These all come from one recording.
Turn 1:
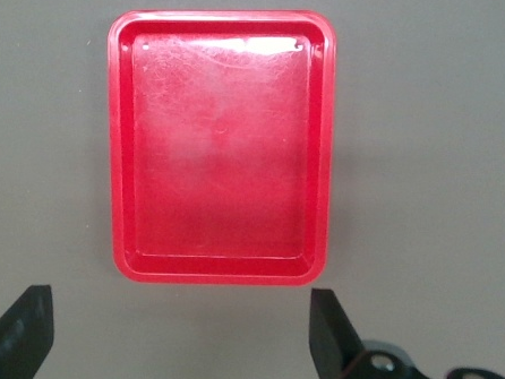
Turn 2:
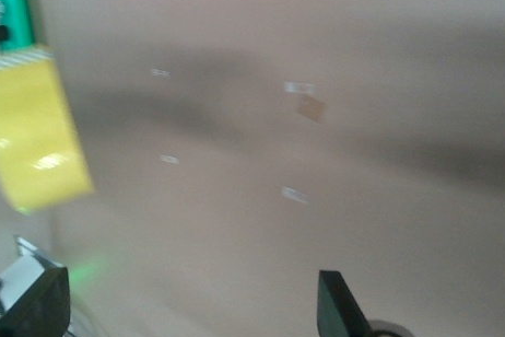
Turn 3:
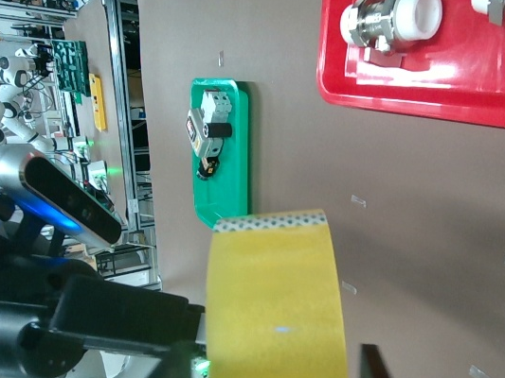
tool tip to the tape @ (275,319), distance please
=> The tape @ (275,319) is 3.0 centimetres away.
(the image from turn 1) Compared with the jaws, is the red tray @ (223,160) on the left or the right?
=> right
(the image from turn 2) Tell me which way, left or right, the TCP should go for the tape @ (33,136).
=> Left.
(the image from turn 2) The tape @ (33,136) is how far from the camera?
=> Close to 30.7 centimetres.
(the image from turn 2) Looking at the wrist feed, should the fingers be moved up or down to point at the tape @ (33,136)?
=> Shift up.
